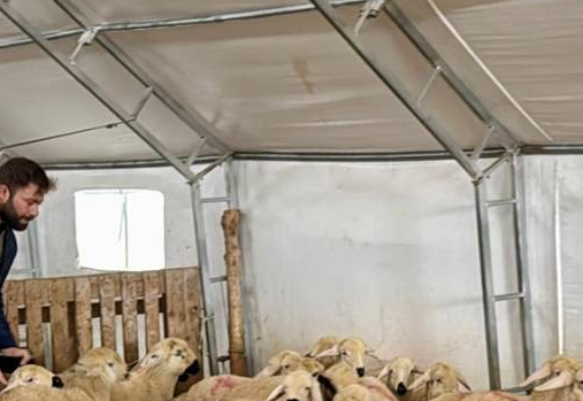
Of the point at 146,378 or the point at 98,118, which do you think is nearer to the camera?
the point at 146,378

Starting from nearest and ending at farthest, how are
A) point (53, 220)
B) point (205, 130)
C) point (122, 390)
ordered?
point (122, 390), point (205, 130), point (53, 220)

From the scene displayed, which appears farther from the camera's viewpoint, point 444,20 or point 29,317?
point 29,317

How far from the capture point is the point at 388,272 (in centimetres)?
832

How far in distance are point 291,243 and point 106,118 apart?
1949 millimetres

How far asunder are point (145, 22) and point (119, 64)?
1072 mm

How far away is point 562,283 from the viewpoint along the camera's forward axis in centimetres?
721

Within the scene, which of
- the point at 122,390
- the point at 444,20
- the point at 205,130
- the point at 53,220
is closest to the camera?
the point at 444,20

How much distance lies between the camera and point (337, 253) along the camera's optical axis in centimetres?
871

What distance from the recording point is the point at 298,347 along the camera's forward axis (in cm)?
910

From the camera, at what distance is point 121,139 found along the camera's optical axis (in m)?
9.92

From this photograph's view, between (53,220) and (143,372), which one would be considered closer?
(143,372)

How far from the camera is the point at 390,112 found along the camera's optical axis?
24.7 ft

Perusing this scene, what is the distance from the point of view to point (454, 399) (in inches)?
268

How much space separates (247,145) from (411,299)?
196cm

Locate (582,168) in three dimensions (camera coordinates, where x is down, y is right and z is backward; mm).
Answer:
(-196, 1793, -7050)

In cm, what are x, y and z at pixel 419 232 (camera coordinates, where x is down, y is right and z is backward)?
(23, 90, -806)

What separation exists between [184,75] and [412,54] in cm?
219

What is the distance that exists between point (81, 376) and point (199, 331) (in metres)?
1.78

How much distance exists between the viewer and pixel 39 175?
6225 millimetres

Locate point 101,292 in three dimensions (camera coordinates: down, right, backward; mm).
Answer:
(718, -1481, -8788)

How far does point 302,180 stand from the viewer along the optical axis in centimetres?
890

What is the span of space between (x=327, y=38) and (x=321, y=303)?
2638mm
